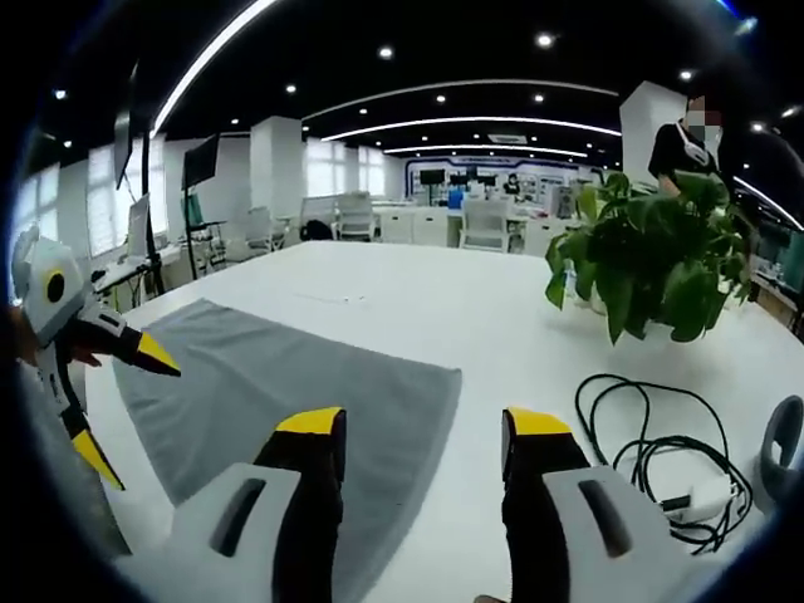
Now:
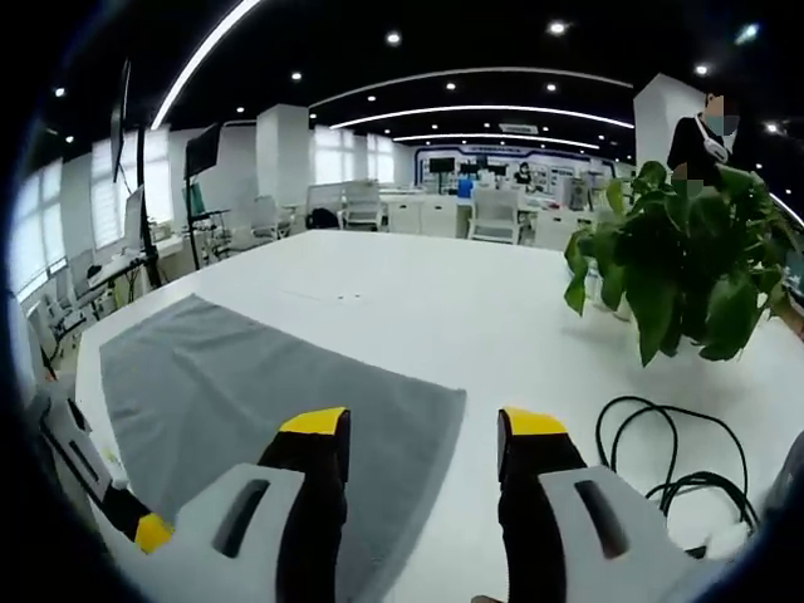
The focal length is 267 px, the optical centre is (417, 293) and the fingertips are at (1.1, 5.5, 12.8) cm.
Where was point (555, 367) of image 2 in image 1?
[539, 353]
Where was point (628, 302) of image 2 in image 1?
[598, 293]
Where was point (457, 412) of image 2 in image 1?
[454, 387]
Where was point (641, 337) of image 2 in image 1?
[609, 321]
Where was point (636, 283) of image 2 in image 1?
[605, 276]
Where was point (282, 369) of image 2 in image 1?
[299, 358]
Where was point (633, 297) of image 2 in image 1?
[602, 288]
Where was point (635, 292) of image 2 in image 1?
[604, 284]
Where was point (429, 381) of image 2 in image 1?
[427, 363]
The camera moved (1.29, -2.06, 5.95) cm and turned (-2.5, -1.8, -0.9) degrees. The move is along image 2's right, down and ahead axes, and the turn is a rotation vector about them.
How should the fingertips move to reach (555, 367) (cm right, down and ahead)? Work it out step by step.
In image 1: (539, 353)
Lens distortion: too large to triangulate
Depth ≈ 30.4 cm
Right of the camera ≈ 18.1 cm
Down from the camera ≈ 9.7 cm
Offset = (right, down, depth) − fingertips = (18.1, 9.7, 30.4) − (1.1, 5.5, 12.8) = (17.0, 4.2, 17.6) cm
Between the fingers? no
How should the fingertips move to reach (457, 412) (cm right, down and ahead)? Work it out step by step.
In image 1: (454, 387)
Lens distortion: too large to triangulate
Depth ≈ 25.1 cm
Right of the camera ≈ 4.1 cm
Down from the camera ≈ 12.1 cm
Offset = (right, down, depth) − fingertips = (4.1, 12.1, 25.1) − (1.1, 5.5, 12.8) = (3.0, 6.6, 12.3) cm
Between the fingers? no
